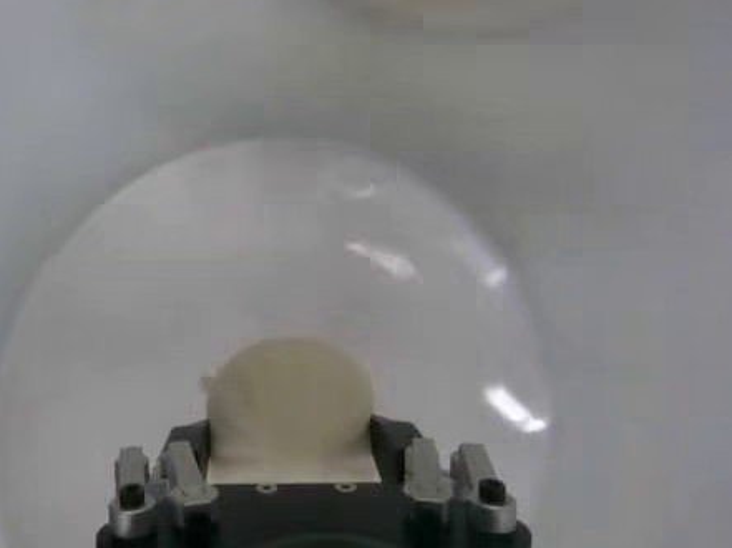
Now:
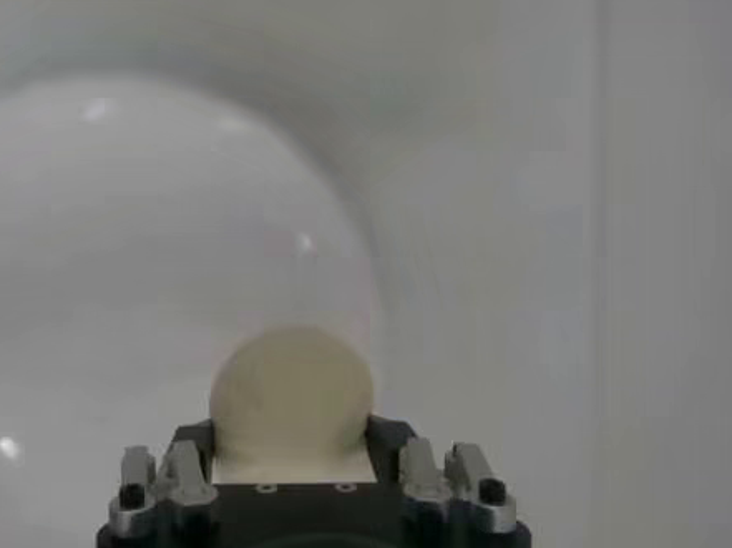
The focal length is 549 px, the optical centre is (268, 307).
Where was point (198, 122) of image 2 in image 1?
[374, 199]
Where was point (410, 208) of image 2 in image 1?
[577, 300]
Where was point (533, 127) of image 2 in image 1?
[717, 222]
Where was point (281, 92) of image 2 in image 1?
[455, 171]
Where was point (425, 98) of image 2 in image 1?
[602, 186]
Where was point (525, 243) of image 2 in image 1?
[698, 347]
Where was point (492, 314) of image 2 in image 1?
[655, 422]
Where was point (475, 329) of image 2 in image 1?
[635, 437]
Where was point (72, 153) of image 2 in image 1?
[247, 222]
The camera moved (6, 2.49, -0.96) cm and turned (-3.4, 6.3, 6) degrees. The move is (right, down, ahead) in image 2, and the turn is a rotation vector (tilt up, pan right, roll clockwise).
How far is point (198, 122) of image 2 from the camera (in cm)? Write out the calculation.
Same point in image 1: (374, 199)
Lens distortion: small
Corrected for the turn = (374, 199) rotated by (3.4, -6.3, -6) degrees = (300, 159)
Shift in x = 300 − 198 = 102 px
Pixels from centre = 300 − 268 = 32 px
Depth = (focal length × move right − pixels from centre × move ahead) ÷ shift = (549 × 6 − 32 × (-0.96)) ÷ 102 = (3294 − (-30.72)) ÷ 102 = 3324.72 ÷ 102 = 32.6 cm
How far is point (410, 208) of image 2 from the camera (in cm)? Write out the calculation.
Same point in image 1: (577, 300)
Lens distortion: small
Corrected for the turn = (577, 300) rotated by (3.4, -6.3, -6) degrees = (499, 241)
Shift in x = 499 − 410 = 89 px
Pixels from centre = 499 − 268 = 231 px
Depth = (focal length × move right − pixels from centre × move ahead) ÷ shift = (549 × 6 − 231 × (-0.96)) ÷ 89 = (3294 − (-221.76)) ÷ 89 = 3515.76 ÷ 89 = 39.5 cm
